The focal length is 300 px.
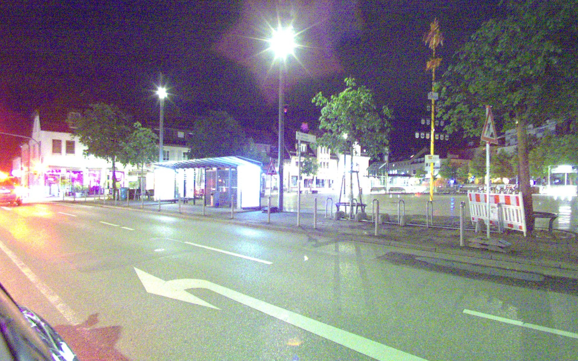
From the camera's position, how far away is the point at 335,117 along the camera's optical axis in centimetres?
1160

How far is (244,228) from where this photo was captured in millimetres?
9919

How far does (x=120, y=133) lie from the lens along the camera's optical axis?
86.9 feet

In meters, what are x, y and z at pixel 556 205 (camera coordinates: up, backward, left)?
(-1.35, -17.08, -14.95)

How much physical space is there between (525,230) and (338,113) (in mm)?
6361

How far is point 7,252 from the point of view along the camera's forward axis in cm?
634

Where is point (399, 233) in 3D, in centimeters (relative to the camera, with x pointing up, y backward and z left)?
(-141, -839, -305)

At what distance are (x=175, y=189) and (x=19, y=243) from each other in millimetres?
13631

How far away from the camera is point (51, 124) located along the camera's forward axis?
32.7m

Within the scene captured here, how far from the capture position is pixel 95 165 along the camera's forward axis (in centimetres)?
3482

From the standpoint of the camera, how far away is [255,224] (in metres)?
10.3

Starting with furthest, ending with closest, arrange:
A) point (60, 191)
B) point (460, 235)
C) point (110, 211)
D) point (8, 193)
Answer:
point (60, 191) > point (8, 193) > point (110, 211) > point (460, 235)

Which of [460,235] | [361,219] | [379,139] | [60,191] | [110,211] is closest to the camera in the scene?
[460,235]

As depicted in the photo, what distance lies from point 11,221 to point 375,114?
49.4 ft

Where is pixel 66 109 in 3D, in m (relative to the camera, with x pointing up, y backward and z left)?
(8.08, -35.10, 26.11)

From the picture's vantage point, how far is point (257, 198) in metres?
15.1

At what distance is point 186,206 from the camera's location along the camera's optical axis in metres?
18.2

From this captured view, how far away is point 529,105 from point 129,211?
1753cm

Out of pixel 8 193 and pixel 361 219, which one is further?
pixel 8 193

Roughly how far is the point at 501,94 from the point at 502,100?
0.20m

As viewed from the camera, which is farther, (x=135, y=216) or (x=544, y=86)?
(x=135, y=216)

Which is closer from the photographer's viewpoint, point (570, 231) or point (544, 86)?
point (544, 86)

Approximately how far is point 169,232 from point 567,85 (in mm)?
11655
